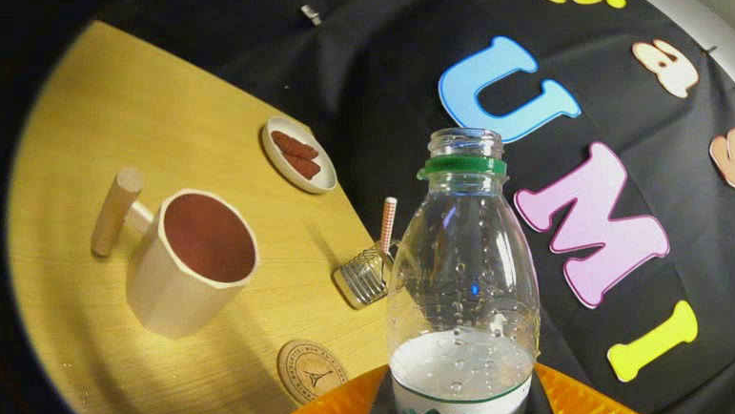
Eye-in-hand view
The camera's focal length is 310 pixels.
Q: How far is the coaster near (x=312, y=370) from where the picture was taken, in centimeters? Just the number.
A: 26.4
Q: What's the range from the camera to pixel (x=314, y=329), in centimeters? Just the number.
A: 32.4
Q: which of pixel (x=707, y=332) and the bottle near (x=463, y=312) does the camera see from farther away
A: pixel (x=707, y=332)
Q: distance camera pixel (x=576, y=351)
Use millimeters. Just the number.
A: 528
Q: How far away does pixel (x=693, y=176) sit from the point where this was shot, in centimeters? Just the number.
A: 46.2
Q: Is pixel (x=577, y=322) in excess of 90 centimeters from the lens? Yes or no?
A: No
